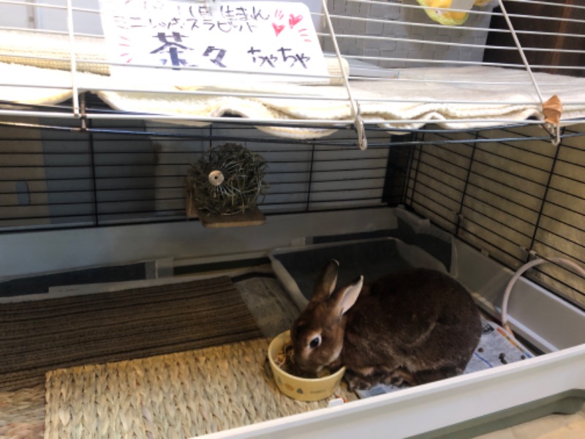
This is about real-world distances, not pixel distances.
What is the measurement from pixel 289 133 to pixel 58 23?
0.88 metres

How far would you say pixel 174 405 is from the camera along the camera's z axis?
3.46ft

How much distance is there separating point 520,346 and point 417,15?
1073 millimetres

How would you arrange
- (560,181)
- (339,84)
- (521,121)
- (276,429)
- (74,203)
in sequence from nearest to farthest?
(276,429), (521,121), (339,84), (560,181), (74,203)

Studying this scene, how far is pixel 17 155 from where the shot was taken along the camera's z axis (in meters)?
1.50

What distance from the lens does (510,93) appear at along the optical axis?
3.34 ft

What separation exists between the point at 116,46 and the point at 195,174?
27.4 inches

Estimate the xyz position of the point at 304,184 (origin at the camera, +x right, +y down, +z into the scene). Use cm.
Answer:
(5, -13, 185)

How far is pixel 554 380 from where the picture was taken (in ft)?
3.54

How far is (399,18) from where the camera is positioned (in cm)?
161

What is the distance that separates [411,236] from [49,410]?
1251 millimetres

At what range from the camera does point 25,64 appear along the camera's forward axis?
90 cm

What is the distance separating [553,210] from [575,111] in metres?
0.45

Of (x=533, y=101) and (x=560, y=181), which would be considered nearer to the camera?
(x=533, y=101)

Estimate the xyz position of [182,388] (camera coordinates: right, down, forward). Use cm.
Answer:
(-24, 38, 110)

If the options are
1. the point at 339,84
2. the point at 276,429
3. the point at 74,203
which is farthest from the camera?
the point at 74,203

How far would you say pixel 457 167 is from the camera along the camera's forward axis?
1701 millimetres

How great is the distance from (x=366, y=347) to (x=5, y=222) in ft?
3.91

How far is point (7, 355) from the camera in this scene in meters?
1.15

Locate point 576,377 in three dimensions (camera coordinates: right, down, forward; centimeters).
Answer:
(63, 35, 111)

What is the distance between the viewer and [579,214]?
132cm

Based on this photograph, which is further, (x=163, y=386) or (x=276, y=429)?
(x=163, y=386)

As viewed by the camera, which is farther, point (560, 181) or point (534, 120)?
point (560, 181)
